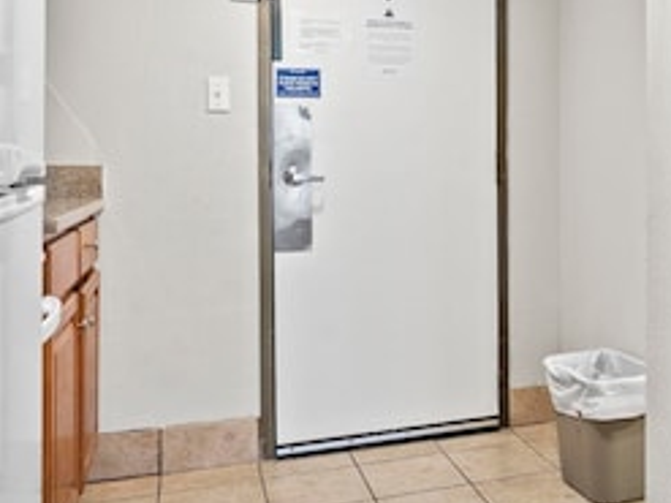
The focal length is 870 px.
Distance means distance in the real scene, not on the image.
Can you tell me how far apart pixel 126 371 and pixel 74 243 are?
790 millimetres

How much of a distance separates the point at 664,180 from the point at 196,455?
2240mm

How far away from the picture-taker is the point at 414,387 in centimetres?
345

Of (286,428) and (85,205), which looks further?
(286,428)

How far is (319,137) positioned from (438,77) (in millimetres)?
510

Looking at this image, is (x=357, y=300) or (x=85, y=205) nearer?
(x=85, y=205)

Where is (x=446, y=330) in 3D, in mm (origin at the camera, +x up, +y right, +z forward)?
(-302, 442, 3449)

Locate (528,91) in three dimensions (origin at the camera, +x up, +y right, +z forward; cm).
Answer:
(64, 77, 341)

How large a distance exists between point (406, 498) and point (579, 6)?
6.15ft

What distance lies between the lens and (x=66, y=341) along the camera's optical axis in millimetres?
2557

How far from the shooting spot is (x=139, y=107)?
10.6 feet

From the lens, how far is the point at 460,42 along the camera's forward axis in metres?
3.33

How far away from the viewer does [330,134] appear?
3299mm

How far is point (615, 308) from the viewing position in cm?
306

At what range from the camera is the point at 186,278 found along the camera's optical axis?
10.8 ft

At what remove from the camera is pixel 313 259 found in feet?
11.0

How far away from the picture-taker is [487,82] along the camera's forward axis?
11.0 feet

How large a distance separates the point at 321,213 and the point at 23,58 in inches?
86.0

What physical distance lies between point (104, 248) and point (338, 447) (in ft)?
3.57

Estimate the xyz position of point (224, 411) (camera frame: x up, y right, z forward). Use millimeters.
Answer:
(-550, -361, 3355)
